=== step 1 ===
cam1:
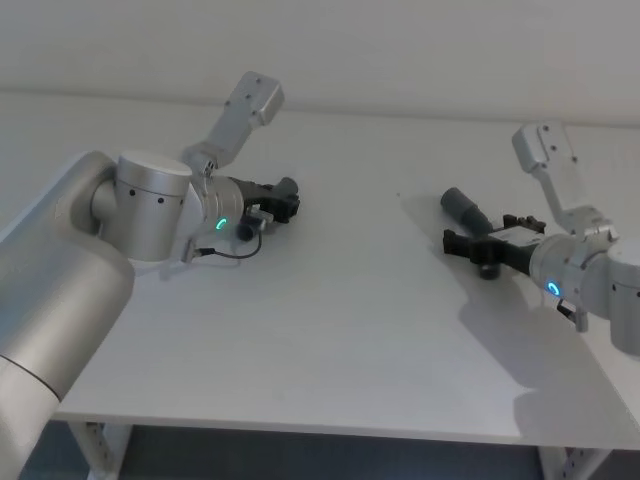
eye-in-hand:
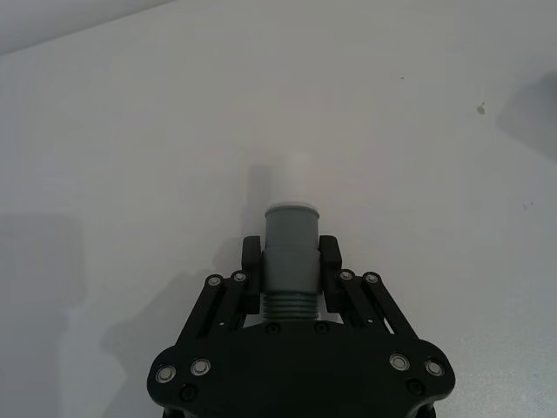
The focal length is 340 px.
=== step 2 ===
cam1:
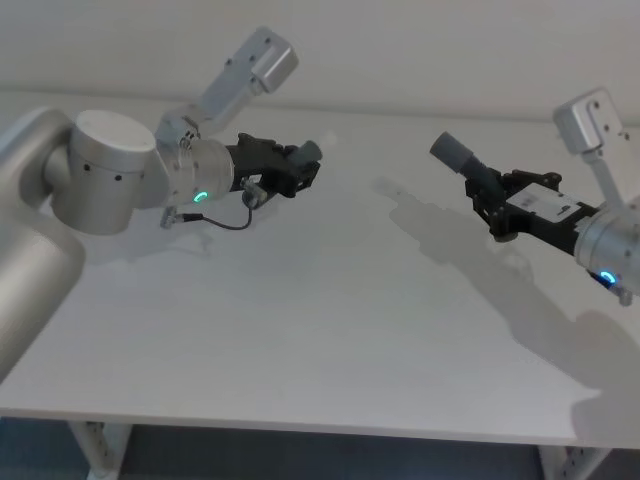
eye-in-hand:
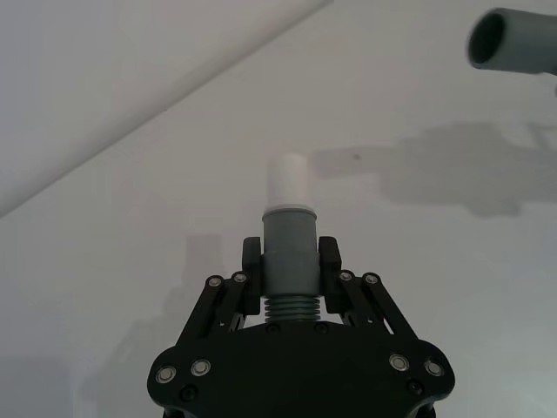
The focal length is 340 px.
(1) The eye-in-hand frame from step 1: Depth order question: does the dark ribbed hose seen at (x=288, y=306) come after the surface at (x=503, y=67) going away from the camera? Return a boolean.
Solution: false
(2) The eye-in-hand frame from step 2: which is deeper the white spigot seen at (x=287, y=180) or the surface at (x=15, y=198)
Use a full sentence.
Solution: Looking at the white spigot seen at (x=287, y=180) and the surface at (x=15, y=198), the one further back is the surface at (x=15, y=198).
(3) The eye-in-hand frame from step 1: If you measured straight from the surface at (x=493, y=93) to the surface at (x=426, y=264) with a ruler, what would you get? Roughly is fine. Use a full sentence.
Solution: A straight line from the surface at (x=493, y=93) to the surface at (x=426, y=264) would be 5 in long.
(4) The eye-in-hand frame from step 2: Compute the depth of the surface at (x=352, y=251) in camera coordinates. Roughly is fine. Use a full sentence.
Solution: Along the camera's viewing axis, the surface at (x=352, y=251) is 10 in out.
